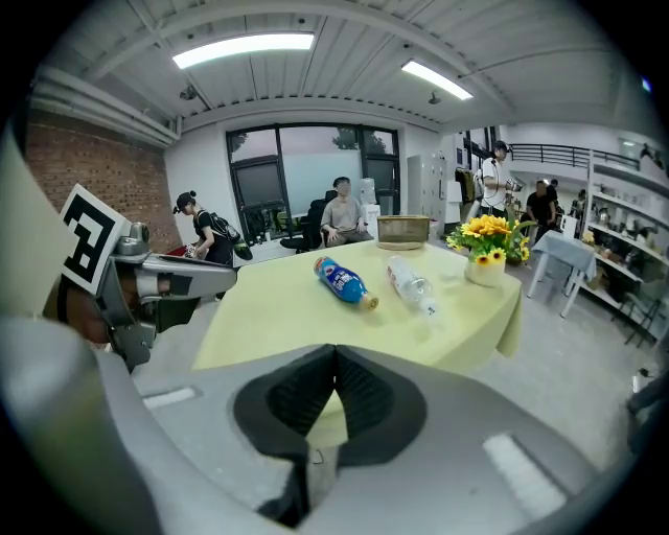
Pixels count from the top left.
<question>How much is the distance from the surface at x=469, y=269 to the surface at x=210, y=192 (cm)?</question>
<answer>334 cm</answer>
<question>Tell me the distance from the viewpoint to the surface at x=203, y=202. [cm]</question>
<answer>215 cm</answer>
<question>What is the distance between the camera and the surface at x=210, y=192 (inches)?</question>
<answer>84 in</answer>
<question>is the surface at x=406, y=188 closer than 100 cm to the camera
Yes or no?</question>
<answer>No</answer>
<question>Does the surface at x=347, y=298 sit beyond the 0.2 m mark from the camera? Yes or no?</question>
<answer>Yes</answer>
